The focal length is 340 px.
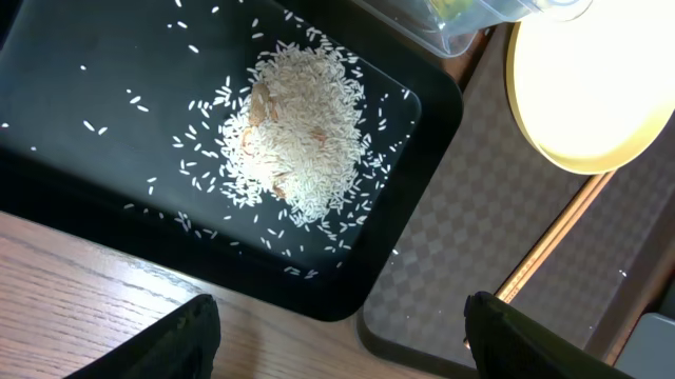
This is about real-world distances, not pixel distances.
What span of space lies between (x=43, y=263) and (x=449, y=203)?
296mm

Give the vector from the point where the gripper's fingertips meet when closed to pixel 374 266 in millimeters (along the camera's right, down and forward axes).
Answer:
(27, 24, 161)

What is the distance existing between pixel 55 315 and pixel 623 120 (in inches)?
19.22

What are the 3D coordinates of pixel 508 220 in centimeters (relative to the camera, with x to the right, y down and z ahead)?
(15.3, 2.7, 30.9)

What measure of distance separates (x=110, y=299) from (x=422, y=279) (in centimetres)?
23.9

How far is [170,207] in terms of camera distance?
23.2cm

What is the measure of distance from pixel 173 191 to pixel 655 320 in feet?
1.666

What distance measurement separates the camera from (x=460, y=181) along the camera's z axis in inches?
11.30

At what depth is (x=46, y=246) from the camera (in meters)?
0.219

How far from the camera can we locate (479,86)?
27.4 cm

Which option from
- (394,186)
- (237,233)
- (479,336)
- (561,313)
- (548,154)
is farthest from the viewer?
(561,313)

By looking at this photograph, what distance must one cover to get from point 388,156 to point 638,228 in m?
0.298

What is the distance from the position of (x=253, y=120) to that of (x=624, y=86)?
0.331 meters

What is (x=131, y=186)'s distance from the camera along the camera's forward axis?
223 millimetres

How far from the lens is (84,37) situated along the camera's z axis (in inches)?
7.88

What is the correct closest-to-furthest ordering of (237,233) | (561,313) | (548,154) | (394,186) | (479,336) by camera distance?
(479,336) → (237,233) → (394,186) → (548,154) → (561,313)

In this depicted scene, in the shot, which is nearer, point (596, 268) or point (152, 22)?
point (152, 22)

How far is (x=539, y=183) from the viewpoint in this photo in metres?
0.310

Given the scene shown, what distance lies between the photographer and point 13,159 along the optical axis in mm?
203

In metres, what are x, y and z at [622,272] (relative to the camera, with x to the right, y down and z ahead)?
(0.303, 0.088, 0.363)

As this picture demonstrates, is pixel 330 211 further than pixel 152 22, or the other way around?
pixel 330 211

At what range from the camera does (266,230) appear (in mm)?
252

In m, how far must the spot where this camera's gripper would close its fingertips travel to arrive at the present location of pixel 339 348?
0.224

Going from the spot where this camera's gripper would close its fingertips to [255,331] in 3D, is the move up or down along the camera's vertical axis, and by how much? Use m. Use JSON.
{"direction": "down", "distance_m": 0.078}

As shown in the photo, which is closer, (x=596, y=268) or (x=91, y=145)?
(x=91, y=145)

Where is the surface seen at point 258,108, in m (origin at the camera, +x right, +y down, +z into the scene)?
(-0.055, -0.056, 0.233)

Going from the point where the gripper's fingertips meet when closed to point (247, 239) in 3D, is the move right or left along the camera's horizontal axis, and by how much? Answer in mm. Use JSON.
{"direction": "left", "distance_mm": 67}
